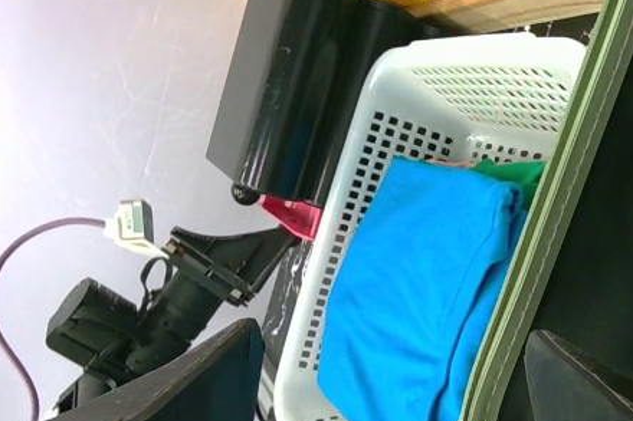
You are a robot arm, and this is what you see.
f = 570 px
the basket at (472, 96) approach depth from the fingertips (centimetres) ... 30.4
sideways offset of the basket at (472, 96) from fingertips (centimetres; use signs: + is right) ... +6.4
